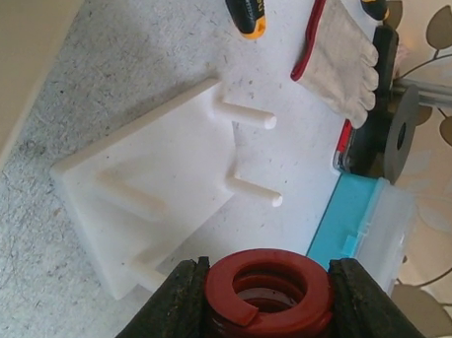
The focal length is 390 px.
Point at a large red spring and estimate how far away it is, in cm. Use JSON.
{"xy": [268, 297], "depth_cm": 9.5}
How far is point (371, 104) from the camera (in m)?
0.650
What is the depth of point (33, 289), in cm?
24.8
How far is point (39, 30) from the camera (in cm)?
15.9
